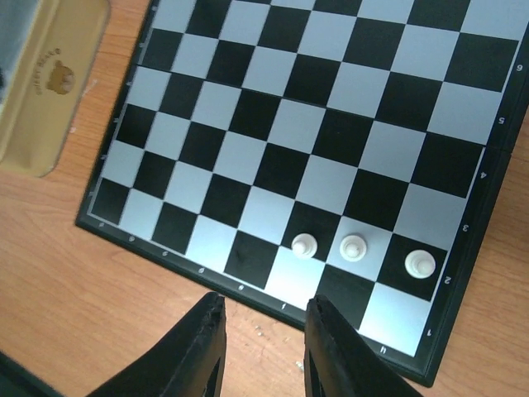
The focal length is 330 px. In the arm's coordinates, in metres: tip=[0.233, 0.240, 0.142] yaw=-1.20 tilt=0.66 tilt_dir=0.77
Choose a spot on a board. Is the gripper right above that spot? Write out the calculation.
Board: at (273, 120)
Going straight down, the gripper lands at: (323, 268)
Error right in the picture ≈ -0.030 m
Error up in the picture ≈ 0.100 m
Picture right, in the arm's axes = (cos(yaw), sin(yaw)) = (cos(-1.20), sin(-1.20)) = (0.362, -0.932)
Picture up, in the arm's axes = (-sin(yaw), cos(yaw)) = (0.932, 0.362)
Move = error right × picture right + error up × picture up = -0.030 × (0.362, -0.932) + 0.100 × (0.932, 0.362) = (0.082, 0.064) m
Goal = tip + move = (0.233, 0.240) + (0.082, 0.064) = (0.315, 0.304) m
Length of the move = √(0.082² + 0.064²) = 0.104 m
Lined up (within 0.02 m)? 0.104 ≥ 0.02, so no
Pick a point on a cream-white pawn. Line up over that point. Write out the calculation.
Cream-white pawn: at (303, 244)
Going straight down, the gripper lands at: (323, 268)
Error right in the picture ≈ -0.011 m
Error up in the picture ≈ 0.015 m
Picture right, in the arm's axes = (cos(yaw), sin(yaw)) = (cos(-1.20), sin(-1.20)) = (0.362, -0.932)
Picture up, in the arm's axes = (-sin(yaw), cos(yaw)) = (0.932, 0.362)
Move = error right × picture right + error up × picture up = -0.011 × (0.362, -0.932) + 0.015 × (0.932, 0.362) = (0.010, 0.016) m
Goal = tip + move = (0.233, 0.240) + (0.010, 0.016) = (0.243, 0.256) m
Length of the move = √(0.010² + 0.016²) = 0.019 m
Already lined up (within 0.02 m)? 0.019 < 0.02, so yes
